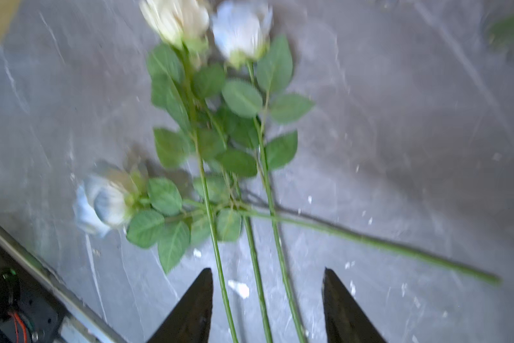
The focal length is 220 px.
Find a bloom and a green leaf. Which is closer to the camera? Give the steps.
Bloom: pixel (240, 21), depth ≈ 22.2 cm
Green leaf: pixel (281, 148), depth ≈ 25.4 cm
Comparison: 22.2 < 25.4
Answer: bloom
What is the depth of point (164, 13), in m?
0.219
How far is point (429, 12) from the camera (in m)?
0.239
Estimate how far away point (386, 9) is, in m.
0.249
